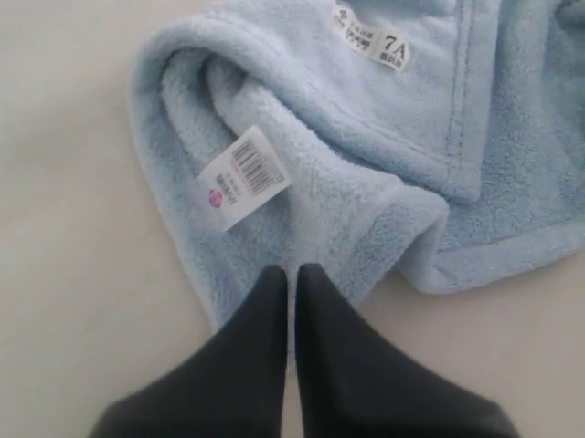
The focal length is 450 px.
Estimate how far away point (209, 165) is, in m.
0.211
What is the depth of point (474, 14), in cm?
28.4
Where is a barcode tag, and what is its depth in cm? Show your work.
Location: (242, 178)
Opposite edges: (208, 201), (275, 152)
Size in pixels = √((275 − 208)² + (201 − 152)²) = 83 px
Actual size ≈ 3.8 cm
Depth = focal length × actual size ÷ size in pixels = 450 × 3.8 ÷ 83 = 20.6 cm
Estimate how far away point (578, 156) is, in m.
0.265
